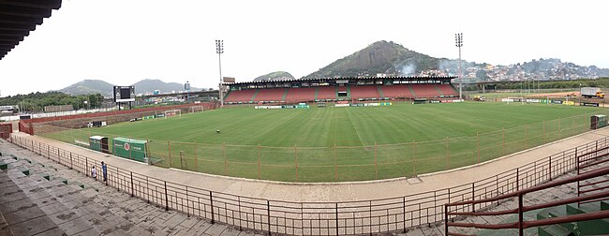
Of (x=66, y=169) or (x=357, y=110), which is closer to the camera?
(x=66, y=169)

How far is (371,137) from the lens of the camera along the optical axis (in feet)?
83.0

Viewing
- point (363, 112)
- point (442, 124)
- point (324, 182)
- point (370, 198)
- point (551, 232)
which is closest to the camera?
point (551, 232)

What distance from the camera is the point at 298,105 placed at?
247ft

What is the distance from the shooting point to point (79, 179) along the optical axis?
53.9 feet

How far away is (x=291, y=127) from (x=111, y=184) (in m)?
20.0

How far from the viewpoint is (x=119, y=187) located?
14805 millimetres

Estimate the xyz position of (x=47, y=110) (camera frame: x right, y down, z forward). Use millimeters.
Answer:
(-60933, -1887, 69125)

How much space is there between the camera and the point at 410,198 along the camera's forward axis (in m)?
12.2

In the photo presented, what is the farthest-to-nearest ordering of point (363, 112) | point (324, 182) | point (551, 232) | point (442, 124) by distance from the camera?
1. point (363, 112)
2. point (442, 124)
3. point (324, 182)
4. point (551, 232)

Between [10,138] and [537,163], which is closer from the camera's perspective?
[537,163]

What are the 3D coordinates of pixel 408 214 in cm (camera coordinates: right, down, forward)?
(382, 354, 1066)

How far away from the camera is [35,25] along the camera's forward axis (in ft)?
23.2

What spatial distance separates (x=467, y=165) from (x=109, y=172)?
21350mm

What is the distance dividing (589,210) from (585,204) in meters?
0.60

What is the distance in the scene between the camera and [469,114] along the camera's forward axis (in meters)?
40.5

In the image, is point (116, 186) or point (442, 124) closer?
point (116, 186)

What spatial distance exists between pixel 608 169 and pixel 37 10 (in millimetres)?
8955

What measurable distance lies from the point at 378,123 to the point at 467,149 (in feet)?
48.1

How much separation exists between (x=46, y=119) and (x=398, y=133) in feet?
177

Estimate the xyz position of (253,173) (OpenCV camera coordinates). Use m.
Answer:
(-2.95, 3.22, 16.83)

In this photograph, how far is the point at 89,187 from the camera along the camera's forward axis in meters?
14.1

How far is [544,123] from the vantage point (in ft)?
91.0
